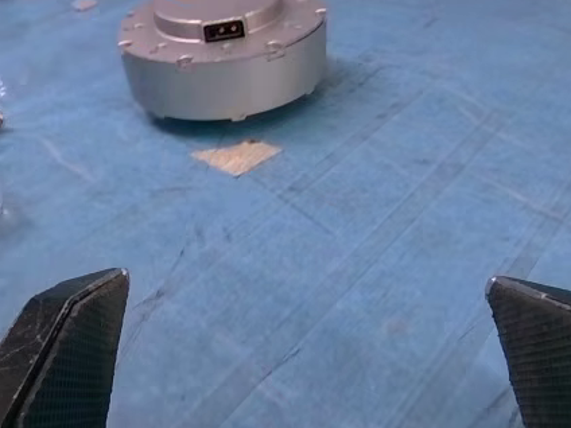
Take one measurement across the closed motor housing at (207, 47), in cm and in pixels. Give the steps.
True size ≈ 8.7 cm
Opposite edges: (120, 47), (325, 47)
Size in the image = 325 − 120 = 205 px
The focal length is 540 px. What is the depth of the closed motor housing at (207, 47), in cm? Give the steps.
Distance from the camera = focal length × true size ÷ size in the image = 540 × 8.7 ÷ 205 = 22.9 cm
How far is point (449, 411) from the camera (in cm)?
12.5
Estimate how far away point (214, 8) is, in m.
0.221
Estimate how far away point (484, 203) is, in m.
0.174
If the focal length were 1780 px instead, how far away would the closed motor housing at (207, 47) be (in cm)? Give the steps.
Distance from the camera = focal length × true size ÷ size in the image = 1780 × 8.7 ÷ 205 = 75.5 cm
